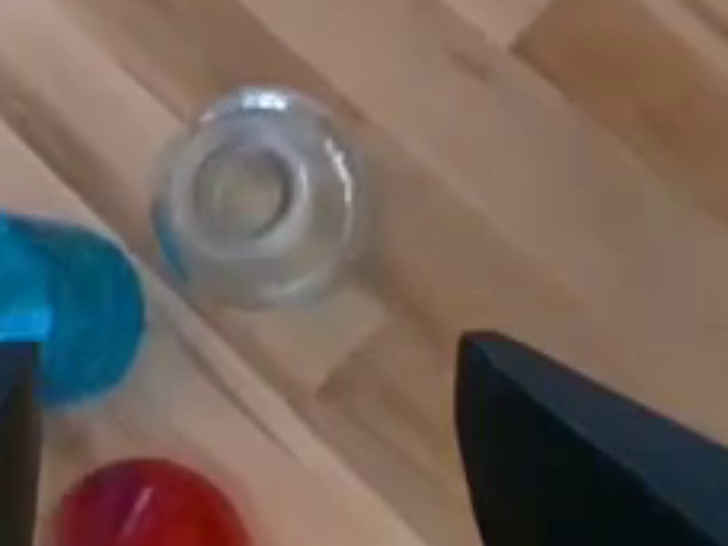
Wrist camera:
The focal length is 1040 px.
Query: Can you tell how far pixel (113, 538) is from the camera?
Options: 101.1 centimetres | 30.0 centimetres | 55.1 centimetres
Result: 30.0 centimetres
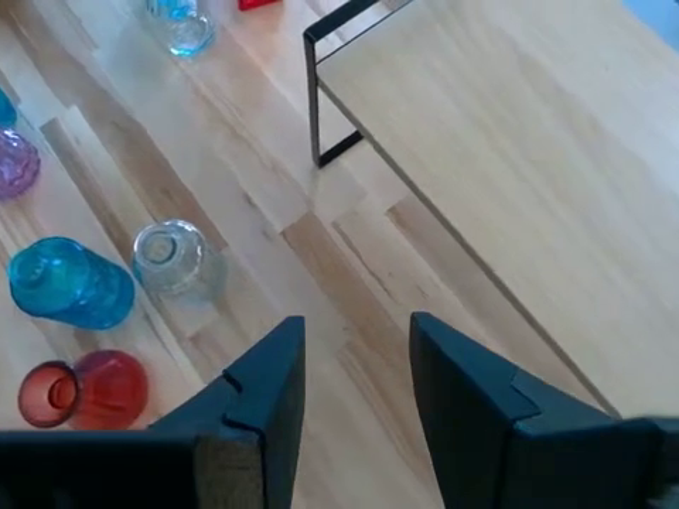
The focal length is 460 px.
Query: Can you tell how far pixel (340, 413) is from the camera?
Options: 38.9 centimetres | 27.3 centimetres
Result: 38.9 centimetres
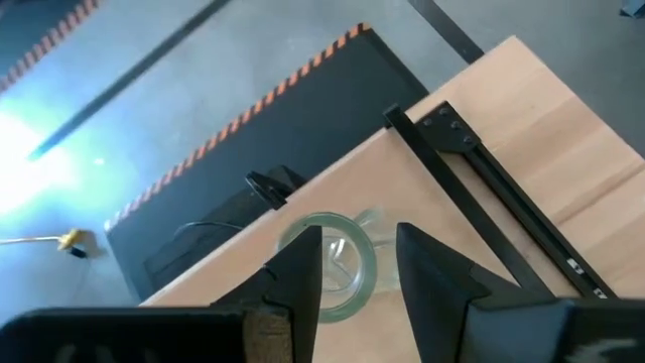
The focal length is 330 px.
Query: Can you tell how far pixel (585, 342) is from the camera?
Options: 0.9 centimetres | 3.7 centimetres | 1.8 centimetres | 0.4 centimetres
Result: 3.7 centimetres
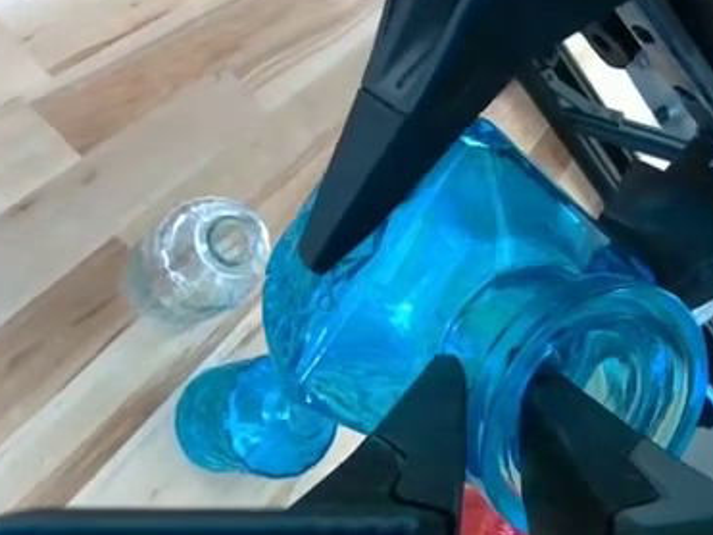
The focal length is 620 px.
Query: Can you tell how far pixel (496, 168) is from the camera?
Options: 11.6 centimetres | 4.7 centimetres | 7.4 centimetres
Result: 11.6 centimetres
